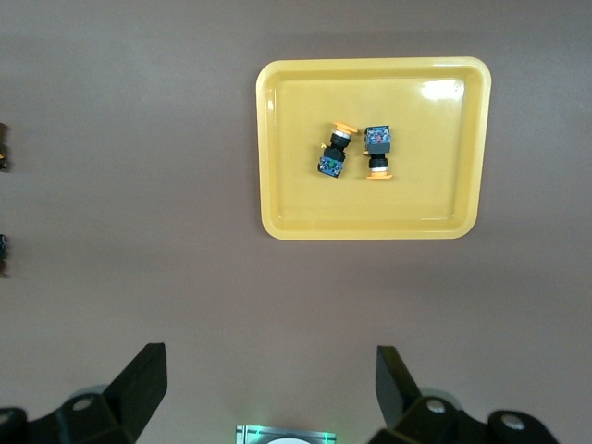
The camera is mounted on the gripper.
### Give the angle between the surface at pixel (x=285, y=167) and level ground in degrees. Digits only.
1

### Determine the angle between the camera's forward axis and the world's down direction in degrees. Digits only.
14

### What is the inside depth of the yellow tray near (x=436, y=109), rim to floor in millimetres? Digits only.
24

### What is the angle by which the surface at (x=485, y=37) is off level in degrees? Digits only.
0

